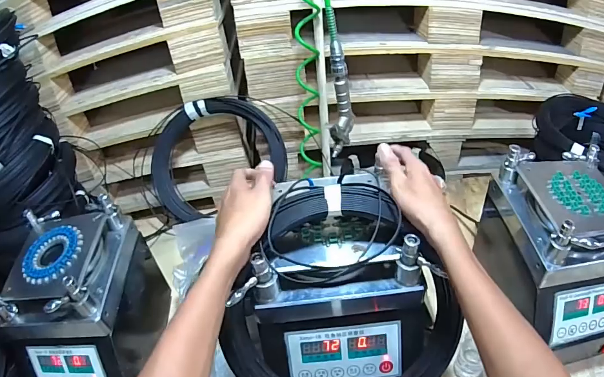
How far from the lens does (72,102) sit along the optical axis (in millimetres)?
898

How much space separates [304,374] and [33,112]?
0.777m

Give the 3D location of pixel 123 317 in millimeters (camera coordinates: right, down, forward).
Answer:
(-340, 229, 662)

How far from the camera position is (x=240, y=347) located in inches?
17.67

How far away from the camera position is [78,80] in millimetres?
962

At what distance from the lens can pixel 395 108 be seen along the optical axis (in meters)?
1.084

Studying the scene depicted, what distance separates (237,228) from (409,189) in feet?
0.637

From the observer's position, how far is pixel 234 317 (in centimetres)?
45.3

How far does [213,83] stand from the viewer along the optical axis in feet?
2.922

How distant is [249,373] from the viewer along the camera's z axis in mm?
446

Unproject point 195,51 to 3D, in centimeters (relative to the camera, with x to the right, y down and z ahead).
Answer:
(-24.5, -32.4, 85.6)

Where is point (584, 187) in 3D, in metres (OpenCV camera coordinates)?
(0.436, -0.019, 0.504)

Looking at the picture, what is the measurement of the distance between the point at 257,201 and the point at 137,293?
1.288 feet

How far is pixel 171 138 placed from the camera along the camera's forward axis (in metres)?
0.925

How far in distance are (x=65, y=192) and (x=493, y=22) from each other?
1.122 meters

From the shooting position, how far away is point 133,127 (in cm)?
94.9
